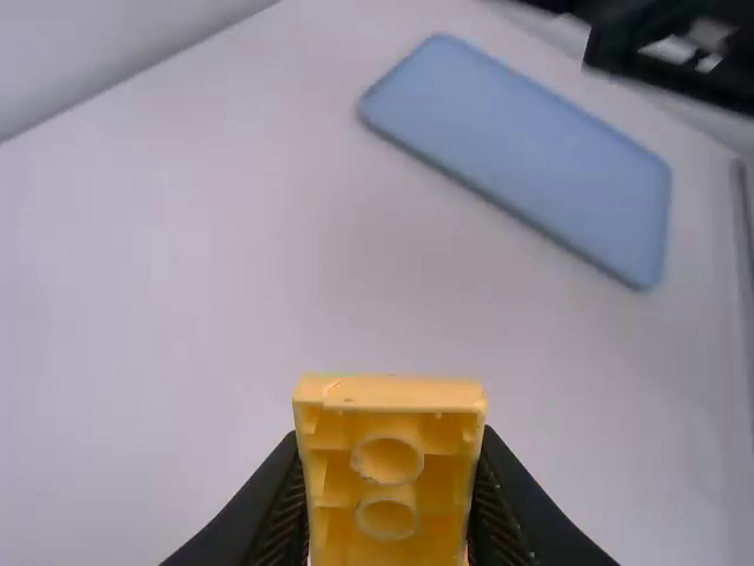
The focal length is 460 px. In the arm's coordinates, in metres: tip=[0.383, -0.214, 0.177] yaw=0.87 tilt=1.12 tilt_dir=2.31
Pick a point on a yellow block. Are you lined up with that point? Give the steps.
Yellow block: at (389, 472)
Spot straight below the gripper: (389, 454)
Offset right in the picture ~ -0.003 m
Offset up in the picture ~ -0.007 m
Picture right, in the arm's axes = (cos(yaw), sin(yaw)) = (cos(0.87), sin(0.87)) = (0.645, 0.764)
Picture up, in the arm's axes = (-sin(yaw), cos(yaw)) = (-0.764, 0.645)
Move = offset right * picture right + offset up * picture up = -0.003 * (0.645, 0.764) + (-0.007) * (-0.764, 0.645) = (0.003, -0.007) m
Goal = tip + move = (0.383, -0.214) + (0.003, -0.007) = (0.386, -0.221) m
Distance to move = sqrt(0.003**2 + (-0.007)**2) = 0.008 m
Lined up (within 0.02 m)? 0.008 < 0.02, so yes
